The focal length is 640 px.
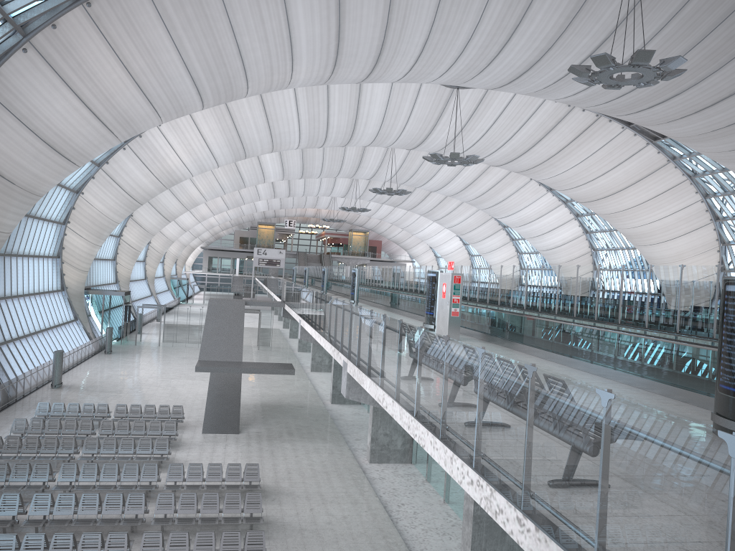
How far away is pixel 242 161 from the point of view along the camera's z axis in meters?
60.1

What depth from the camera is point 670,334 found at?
1206cm

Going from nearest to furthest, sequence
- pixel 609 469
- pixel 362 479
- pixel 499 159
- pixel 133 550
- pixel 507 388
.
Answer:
1. pixel 609 469
2. pixel 507 388
3. pixel 133 550
4. pixel 362 479
5. pixel 499 159

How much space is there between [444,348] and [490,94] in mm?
39136

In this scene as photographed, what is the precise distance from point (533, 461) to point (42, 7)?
22396mm

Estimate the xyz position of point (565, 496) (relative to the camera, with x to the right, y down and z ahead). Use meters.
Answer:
(1.24, 1.39, 3.99)

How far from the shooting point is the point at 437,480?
20.1m

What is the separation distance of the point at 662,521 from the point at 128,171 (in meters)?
43.1

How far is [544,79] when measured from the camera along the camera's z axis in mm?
31863

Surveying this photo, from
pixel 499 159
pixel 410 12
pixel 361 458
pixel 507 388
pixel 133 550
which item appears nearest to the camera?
pixel 507 388

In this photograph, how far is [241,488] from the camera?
59.8 feet

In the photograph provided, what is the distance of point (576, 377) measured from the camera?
455 inches

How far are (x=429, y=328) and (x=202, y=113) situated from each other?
89.9 feet

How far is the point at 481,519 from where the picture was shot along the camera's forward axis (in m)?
12.8

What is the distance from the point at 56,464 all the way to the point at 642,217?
45.9 m

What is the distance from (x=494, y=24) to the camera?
2697 centimetres

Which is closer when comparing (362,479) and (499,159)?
(362,479)

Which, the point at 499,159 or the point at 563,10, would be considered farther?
the point at 499,159

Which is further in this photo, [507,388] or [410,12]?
[410,12]

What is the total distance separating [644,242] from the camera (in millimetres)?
53791

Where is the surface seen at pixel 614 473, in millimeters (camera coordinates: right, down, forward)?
(1360, 1091, 3500)

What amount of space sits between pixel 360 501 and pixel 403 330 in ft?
39.2

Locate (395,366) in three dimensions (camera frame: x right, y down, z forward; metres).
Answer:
(0.38, 1.21, 8.46)
